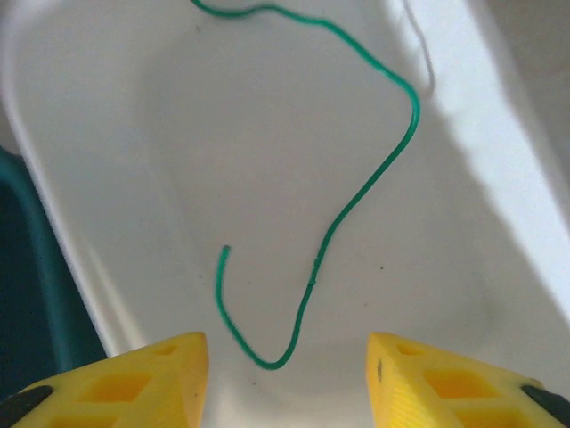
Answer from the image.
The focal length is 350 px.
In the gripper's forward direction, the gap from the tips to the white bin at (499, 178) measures 1.9 inches.
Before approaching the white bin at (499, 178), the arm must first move 3.0 inches right and 1.2 inches up.
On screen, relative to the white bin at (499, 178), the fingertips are lower.
